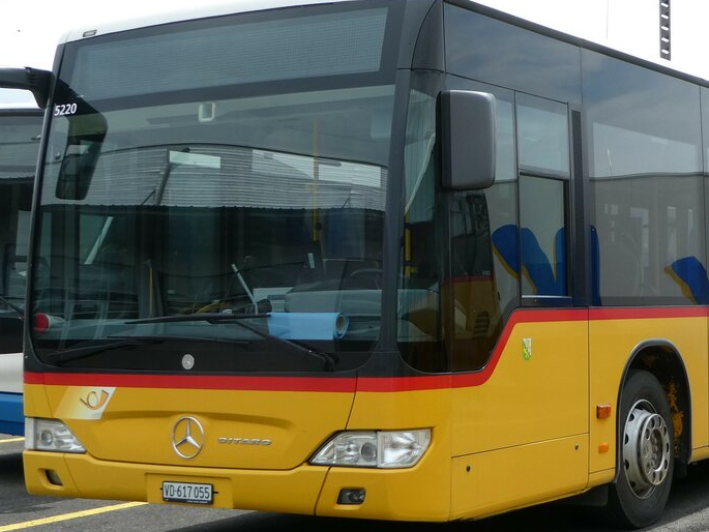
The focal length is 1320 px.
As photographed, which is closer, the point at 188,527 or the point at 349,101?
the point at 349,101

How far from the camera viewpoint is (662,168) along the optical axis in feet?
28.1

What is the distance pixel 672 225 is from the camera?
8.64 m

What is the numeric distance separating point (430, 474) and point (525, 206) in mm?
1613

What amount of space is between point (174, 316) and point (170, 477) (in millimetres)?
797

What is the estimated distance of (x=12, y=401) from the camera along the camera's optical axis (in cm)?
1019

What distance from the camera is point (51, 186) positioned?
737cm

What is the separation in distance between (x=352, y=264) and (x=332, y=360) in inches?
18.0

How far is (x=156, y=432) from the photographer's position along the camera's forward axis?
676 cm

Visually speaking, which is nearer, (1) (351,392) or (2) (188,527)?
(1) (351,392)

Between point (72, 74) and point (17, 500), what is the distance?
3.83m

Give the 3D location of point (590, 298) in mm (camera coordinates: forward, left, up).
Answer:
(7551, -1361, -190)

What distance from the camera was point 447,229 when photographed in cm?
627

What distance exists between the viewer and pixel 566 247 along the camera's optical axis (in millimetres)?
7368

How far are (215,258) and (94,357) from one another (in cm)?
92

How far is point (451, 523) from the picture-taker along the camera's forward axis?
28.6 ft

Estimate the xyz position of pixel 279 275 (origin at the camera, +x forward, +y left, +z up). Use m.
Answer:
(6.38, 0.36, -0.05)

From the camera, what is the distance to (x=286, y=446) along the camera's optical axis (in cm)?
635

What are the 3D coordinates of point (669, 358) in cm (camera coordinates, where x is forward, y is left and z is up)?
(856, -206, -61)

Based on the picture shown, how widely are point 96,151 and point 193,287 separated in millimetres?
1052
